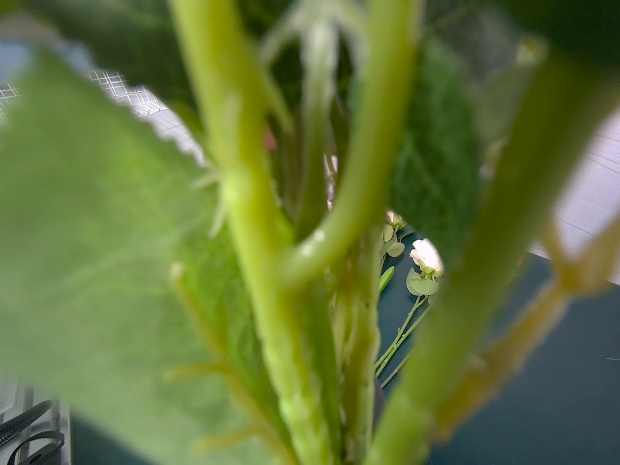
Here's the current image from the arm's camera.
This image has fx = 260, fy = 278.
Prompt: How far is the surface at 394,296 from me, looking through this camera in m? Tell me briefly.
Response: About 0.477 m from the camera.

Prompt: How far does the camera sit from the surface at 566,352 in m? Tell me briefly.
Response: About 0.344 m.

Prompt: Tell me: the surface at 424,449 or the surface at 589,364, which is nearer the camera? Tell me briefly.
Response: the surface at 424,449

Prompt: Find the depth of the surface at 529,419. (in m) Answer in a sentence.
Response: Its depth is about 0.292 m.

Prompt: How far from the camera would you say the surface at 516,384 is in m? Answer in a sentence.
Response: The depth is 0.325 m.

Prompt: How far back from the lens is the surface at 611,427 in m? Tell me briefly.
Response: Estimated at 0.270 m.

